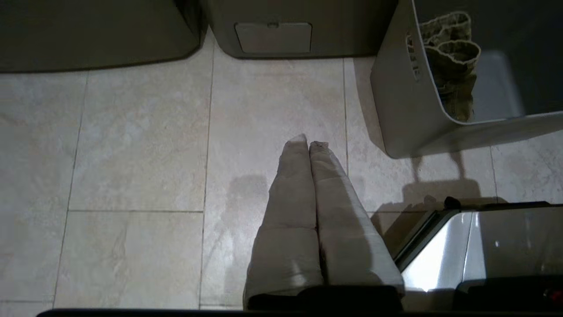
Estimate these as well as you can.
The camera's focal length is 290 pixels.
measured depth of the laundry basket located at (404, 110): 52.1 centimetres
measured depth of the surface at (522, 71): 66.9 centimetres
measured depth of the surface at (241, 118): 71.9 centimetres
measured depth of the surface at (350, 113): 70.0 centimetres
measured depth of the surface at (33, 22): 57.6 centimetres
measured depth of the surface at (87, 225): 69.9 centimetres
